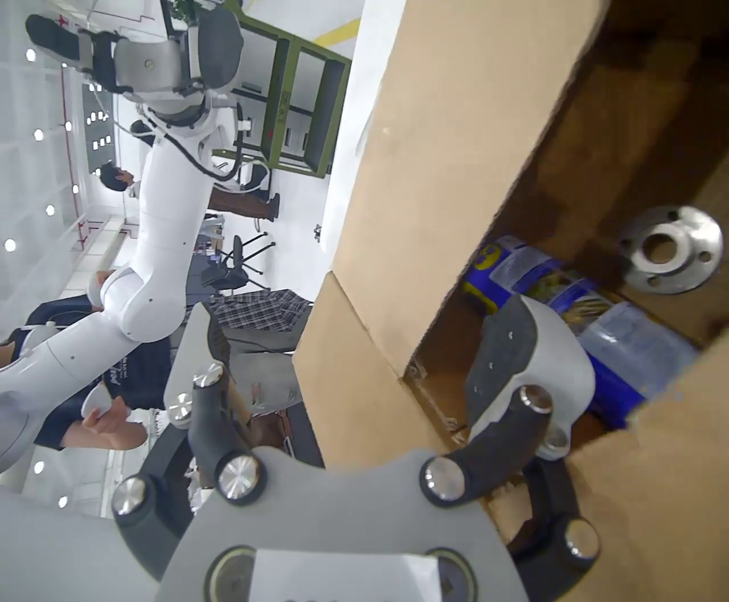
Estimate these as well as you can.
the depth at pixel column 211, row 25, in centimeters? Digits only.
19.1
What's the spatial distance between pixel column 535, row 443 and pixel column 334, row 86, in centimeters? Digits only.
183.4
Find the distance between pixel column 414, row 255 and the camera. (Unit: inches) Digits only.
5.4
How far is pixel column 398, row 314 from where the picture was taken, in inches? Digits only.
5.9
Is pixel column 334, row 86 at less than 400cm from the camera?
yes
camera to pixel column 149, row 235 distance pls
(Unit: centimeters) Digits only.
38.3
